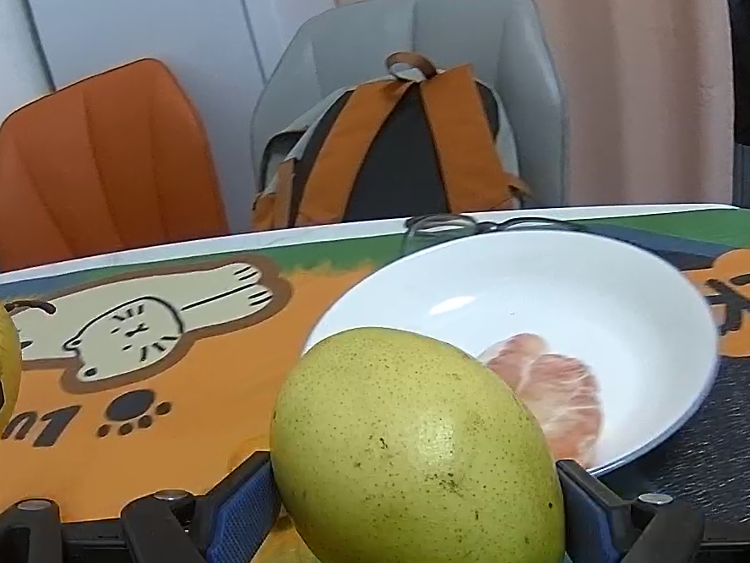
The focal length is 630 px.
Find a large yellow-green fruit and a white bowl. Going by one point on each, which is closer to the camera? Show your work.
Large yellow-green fruit: at (410, 464), depth ≈ 10.7 cm
White bowl: at (607, 303), depth ≈ 34.0 cm
Comparison: 10.7 < 34.0
Closer: large yellow-green fruit
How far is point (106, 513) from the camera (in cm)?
29.9
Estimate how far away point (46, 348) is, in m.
0.471
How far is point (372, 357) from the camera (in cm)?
12.3
